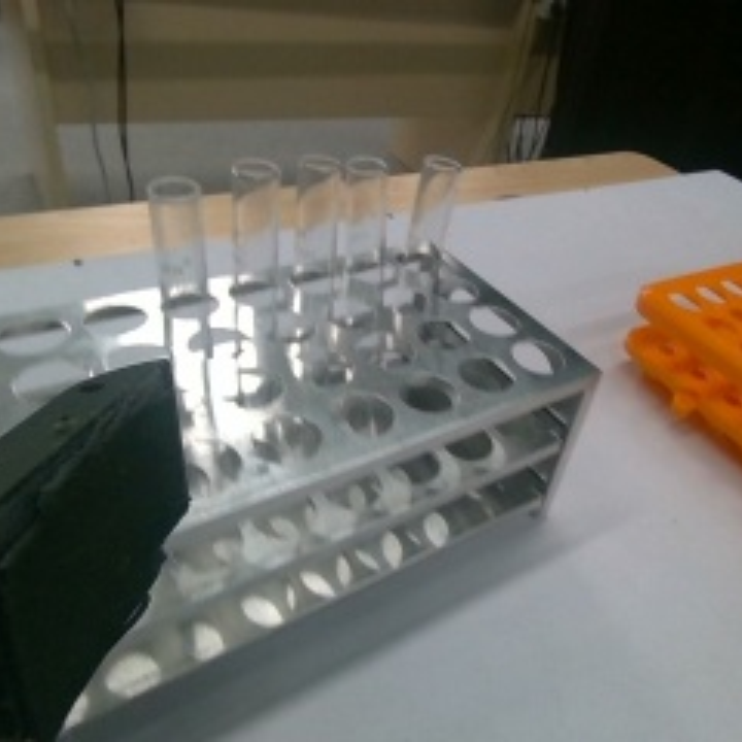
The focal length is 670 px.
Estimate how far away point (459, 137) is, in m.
2.05
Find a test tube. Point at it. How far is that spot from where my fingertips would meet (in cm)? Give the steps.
Where the fingertips would meet: pixel (501, 382), depth ≈ 11.2 cm
Test tube: pixel (171, 193), depth ≈ 20.1 cm
Ahead = object depth − fingertip depth = 20.1 − 11.2 = 8.9 cm
Right of the fingertips ≈ -9.1 cm
Down from the fingertips ≈ -5.5 cm
Distance = √(ahead² + right² + down²) = √(8.9² + (-9.1)² + (-5.5)²) = 13.9 cm
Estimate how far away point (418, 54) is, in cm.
169.5
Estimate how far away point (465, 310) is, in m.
0.25
